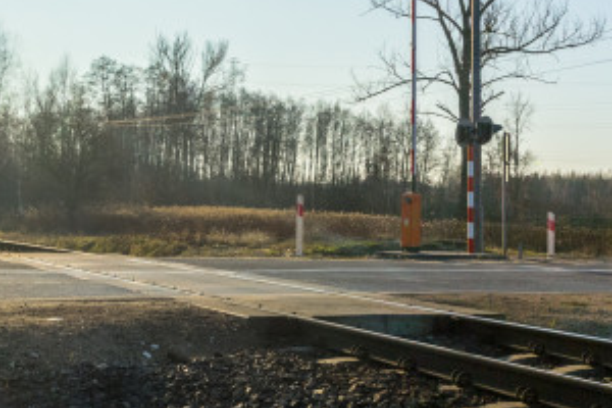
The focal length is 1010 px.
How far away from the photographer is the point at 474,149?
81.6 feet

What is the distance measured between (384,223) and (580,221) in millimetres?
19013

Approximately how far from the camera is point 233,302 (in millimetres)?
11075

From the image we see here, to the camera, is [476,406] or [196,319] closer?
[476,406]

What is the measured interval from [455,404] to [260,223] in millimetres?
33982

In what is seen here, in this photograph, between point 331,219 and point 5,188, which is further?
point 5,188

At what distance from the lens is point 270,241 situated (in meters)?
29.0

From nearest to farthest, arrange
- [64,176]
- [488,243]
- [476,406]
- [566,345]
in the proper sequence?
1. [476,406]
2. [566,345]
3. [488,243]
4. [64,176]

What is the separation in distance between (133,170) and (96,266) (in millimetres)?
51773

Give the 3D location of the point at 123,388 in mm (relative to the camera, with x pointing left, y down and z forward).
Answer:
(1353, 1354, 7682)

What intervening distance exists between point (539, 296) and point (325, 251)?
10.7 metres

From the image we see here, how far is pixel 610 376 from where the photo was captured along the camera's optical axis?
8.74 meters

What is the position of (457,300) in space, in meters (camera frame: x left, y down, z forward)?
(-1.88, 1.18, 12.75)

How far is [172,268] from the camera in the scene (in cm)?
1681

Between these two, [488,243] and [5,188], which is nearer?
[488,243]

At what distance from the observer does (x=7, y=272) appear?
49.2ft

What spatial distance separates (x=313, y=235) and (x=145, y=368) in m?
24.2

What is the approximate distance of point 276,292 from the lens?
41.9 ft

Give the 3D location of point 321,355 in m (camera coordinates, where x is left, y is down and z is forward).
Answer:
(-0.13, 1.31, 8.99)

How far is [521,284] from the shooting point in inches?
632

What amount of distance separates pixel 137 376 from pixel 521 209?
44.8m

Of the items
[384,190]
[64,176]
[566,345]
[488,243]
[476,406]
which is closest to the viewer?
[476,406]

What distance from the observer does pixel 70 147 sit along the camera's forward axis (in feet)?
190
